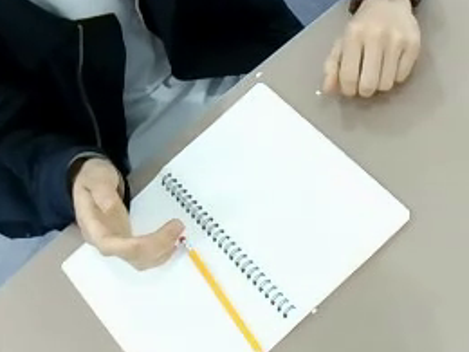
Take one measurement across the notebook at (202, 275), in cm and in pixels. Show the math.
True span ≈ 28.0 cm
Edge pixels: (123, 350), (340, 148)
Apparent span = √((340 − 123)² + (350 − 148)²) = 296 px
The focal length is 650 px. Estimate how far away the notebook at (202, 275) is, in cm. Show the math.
Distance from the camera = focal length × true span ÷ apparent span = 650 × 28.0 ÷ 296 = 61.5 cm
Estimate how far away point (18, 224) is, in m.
0.674
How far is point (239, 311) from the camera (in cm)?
58.7
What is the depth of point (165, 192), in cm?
64.3
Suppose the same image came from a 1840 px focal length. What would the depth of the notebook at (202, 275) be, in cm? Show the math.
Distance from the camera = focal length × true span ÷ apparent span = 1840 × 28.0 ÷ 296 = 174.1 cm
